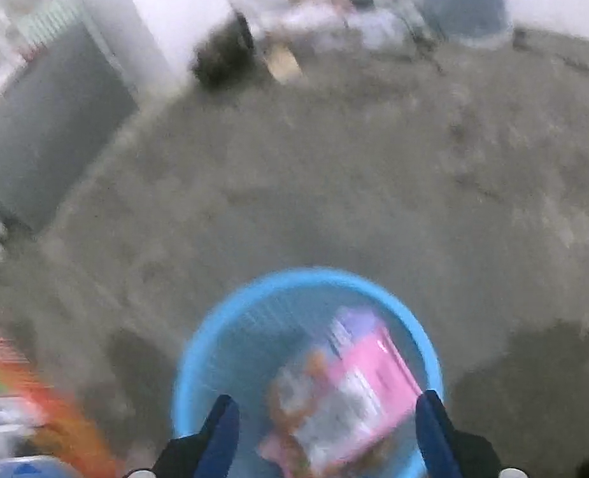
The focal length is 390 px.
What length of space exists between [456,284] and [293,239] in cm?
31.1

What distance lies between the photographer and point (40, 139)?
97.3 centimetres

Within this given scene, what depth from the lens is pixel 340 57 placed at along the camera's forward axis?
1133mm

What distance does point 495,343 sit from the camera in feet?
1.691

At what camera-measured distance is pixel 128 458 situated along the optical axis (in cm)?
57.9

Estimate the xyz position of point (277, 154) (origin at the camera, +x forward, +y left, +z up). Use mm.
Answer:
(916, 41, 199)

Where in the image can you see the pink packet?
(377, 373)

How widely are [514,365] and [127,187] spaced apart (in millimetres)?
1044

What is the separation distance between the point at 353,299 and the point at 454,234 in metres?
0.330

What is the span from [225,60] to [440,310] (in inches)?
38.39

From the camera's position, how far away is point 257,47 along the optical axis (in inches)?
45.87

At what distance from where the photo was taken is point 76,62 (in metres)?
1.003

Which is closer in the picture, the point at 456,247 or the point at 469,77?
the point at 456,247

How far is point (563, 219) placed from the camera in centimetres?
60.0

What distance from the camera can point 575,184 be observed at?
63.8cm

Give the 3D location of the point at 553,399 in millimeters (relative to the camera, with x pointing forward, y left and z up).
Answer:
(438, -371, -217)

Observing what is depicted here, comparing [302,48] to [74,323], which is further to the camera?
[302,48]

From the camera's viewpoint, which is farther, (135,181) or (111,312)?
(135,181)
